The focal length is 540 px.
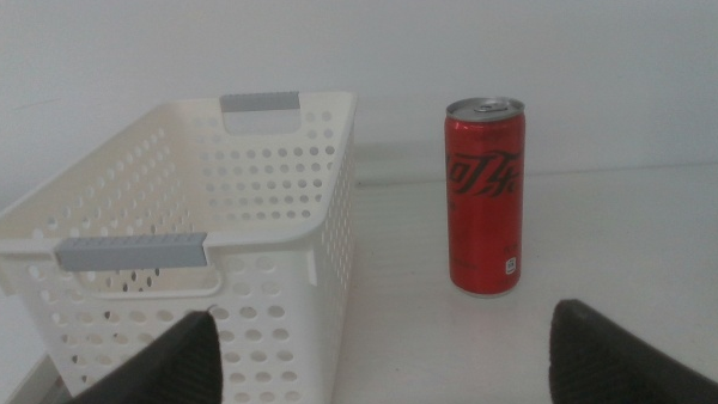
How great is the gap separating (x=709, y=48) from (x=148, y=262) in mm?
590

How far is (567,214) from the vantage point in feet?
1.765

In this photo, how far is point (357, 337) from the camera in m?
0.403

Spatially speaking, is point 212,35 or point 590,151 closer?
point 212,35

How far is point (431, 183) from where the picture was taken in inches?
25.20

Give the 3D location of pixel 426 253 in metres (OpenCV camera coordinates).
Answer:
(0.063, 0.048, 0.500)

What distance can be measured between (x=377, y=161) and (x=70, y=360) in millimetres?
411

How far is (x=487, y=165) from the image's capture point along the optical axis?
1.202 ft

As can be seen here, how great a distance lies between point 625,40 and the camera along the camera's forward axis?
1.849 feet

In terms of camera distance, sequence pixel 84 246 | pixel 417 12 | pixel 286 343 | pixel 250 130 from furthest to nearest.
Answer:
pixel 417 12
pixel 250 130
pixel 286 343
pixel 84 246

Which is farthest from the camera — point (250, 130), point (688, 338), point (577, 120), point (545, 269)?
point (577, 120)

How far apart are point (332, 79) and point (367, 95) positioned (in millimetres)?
43

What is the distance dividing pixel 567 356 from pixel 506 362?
275 mm

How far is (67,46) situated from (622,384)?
0.642m

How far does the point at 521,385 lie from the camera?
345 mm

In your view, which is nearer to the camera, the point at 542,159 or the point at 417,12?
the point at 417,12

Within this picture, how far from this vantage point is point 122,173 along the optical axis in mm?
404

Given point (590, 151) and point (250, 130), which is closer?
point (250, 130)

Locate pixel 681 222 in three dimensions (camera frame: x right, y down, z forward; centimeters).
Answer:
(30.2, 2.0, 50.2)

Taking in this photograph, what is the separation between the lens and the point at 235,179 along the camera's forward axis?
0.528m

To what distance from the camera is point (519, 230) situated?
406 millimetres

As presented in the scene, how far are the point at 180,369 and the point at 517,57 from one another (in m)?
0.554

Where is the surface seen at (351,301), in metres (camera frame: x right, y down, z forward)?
(-0.006, 0.082, 0.444)
